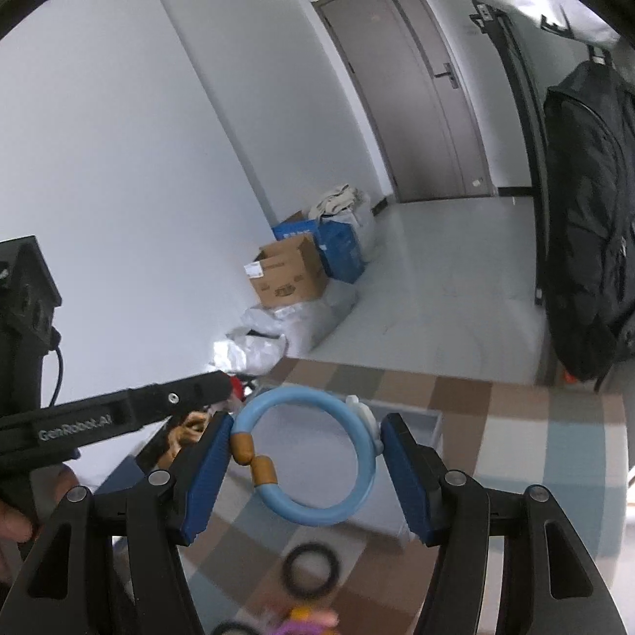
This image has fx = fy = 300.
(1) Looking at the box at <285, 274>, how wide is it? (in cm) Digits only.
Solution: 28.6
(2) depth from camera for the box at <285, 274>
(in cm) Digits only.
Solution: 112.4
